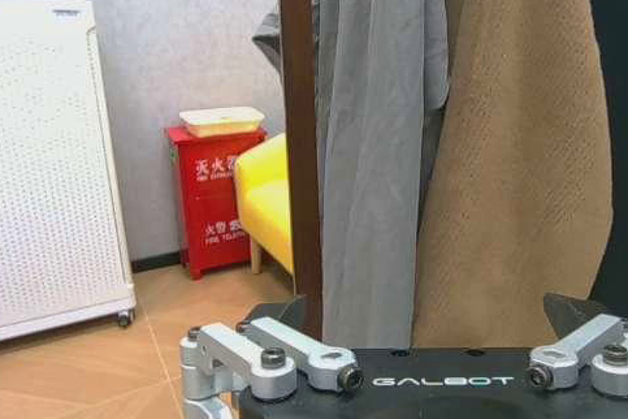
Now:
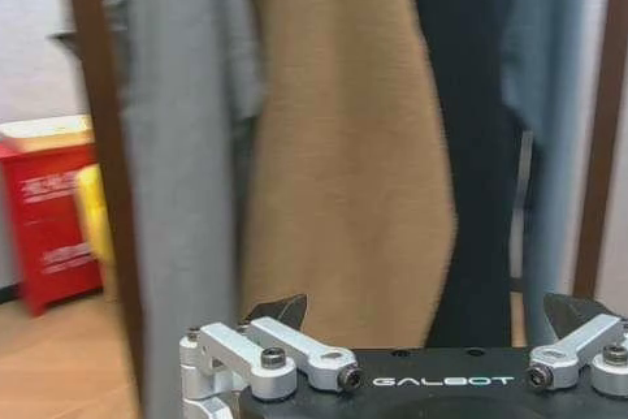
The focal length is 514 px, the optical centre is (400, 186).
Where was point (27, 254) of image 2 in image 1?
[192, 225]
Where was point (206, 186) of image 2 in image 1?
[403, 164]
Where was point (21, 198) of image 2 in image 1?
[191, 176]
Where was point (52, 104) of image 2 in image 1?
[219, 96]
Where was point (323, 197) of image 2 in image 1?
[496, 181]
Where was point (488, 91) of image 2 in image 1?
out of view
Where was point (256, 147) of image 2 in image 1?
[442, 134]
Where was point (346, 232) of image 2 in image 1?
[513, 215]
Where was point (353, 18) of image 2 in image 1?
[537, 23]
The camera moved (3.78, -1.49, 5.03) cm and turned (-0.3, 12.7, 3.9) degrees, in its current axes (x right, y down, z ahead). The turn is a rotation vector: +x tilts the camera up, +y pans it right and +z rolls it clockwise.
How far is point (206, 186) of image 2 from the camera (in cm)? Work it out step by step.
In image 1: (403, 164)
Lens distortion: small
With the camera's turn undone = (403, 164) rotated by (0.3, -12.7, -3.9) degrees = (286, 165)
Disparity in x = 286 - 206 = 80 px
Pixels from centre = 286 - 400 = -114 px
Depth = (focal length * move right - pixels from centre * move ahead) / disparity = (514 * 3.78 - (-114) * 5.03) / 80 = (1942.92 - (-573.42)) / 80 = 2516.34 / 80 = 31.5 cm
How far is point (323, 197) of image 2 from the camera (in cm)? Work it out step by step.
In image 1: (496, 181)
Lens distortion: small
With the camera's turn undone = (496, 181) rotated by (0.3, -12.7, -3.9) degrees = (380, 176)
Disparity in x = 380 - 323 = 57 px
Pixels from centre = 380 - 400 = -20 px
Depth = (focal length * move right - pixels from centre * move ahead) / disparity = (514 * 3.78 - (-20) * 5.03) / 57 = (1942.92 - (-100.6)) / 57 = 2043.52 / 57 = 35.9 cm
